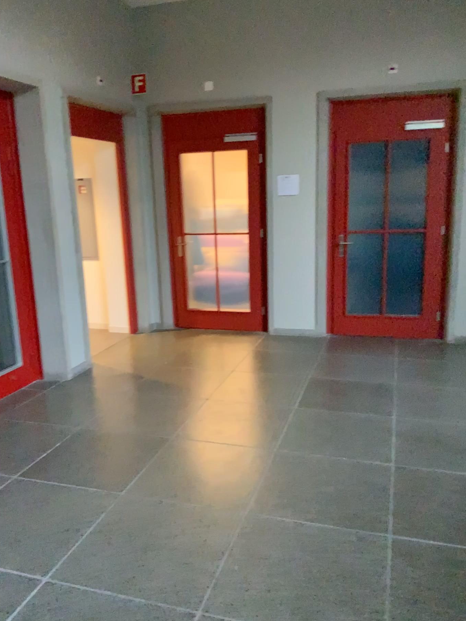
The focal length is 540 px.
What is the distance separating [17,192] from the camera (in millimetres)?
4314

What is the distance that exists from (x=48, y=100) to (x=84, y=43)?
840 millimetres

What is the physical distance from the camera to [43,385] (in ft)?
14.9

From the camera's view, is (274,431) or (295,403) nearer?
(274,431)

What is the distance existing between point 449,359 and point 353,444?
1973 mm

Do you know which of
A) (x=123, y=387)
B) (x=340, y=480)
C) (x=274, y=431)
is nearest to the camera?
(x=340, y=480)

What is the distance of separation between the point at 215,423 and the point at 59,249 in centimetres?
201

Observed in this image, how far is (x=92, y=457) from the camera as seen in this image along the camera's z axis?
3299 mm

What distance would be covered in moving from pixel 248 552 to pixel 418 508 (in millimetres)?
894

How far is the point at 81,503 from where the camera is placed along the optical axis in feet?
9.22

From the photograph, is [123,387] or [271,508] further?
[123,387]

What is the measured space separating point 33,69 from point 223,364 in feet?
9.34

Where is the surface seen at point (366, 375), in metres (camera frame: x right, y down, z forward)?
(1.12, 0.54, 4.58)

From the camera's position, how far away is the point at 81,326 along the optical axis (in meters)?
4.86

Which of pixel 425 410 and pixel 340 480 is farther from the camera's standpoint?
pixel 425 410

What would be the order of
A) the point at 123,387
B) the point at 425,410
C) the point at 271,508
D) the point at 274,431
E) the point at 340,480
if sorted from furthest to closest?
the point at 123,387, the point at 425,410, the point at 274,431, the point at 340,480, the point at 271,508

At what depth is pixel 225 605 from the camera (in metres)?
2.11

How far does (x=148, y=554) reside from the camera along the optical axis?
7.88 feet

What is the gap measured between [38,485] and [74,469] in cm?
22

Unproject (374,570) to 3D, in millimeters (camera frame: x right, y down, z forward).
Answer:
(588, 1079, 2275)

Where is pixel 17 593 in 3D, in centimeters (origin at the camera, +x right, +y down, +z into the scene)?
(-86, 113, 219)

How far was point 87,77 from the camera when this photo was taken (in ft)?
15.9

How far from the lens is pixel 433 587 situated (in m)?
2.17
